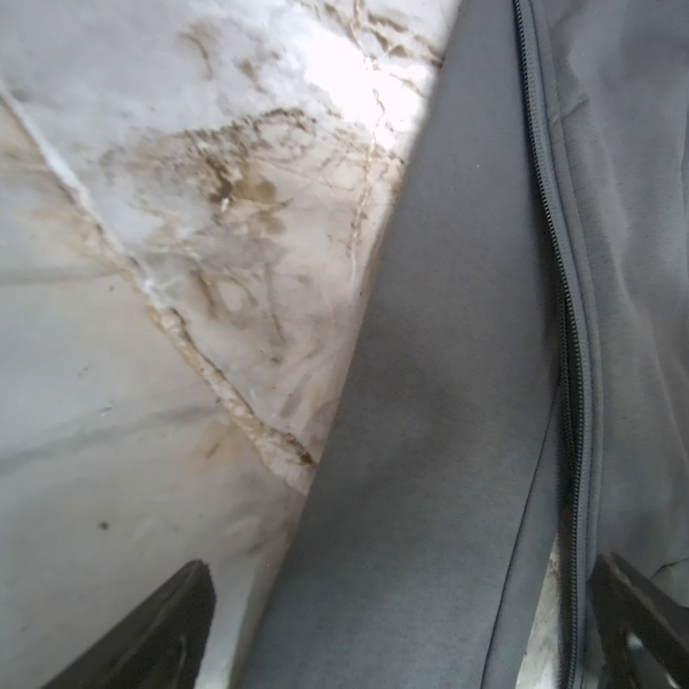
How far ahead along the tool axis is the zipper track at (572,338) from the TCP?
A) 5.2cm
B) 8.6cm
B) 8.6cm
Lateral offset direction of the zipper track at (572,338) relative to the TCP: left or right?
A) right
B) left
A) right
